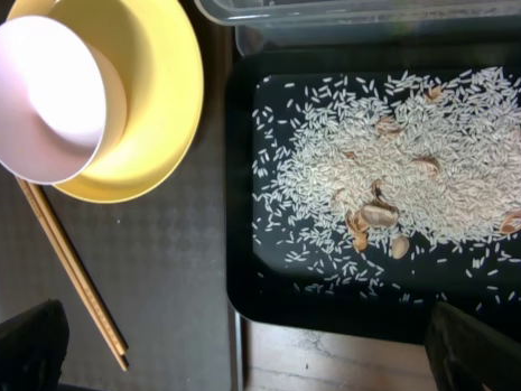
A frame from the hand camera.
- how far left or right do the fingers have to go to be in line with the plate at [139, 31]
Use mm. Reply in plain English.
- Just about 81mm left.
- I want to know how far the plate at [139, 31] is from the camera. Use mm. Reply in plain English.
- I'd estimate 281mm.
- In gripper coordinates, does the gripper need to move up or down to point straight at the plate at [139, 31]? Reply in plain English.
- The gripper should go up.
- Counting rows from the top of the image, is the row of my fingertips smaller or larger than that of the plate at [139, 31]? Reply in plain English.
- The row number is larger for the fingertips.
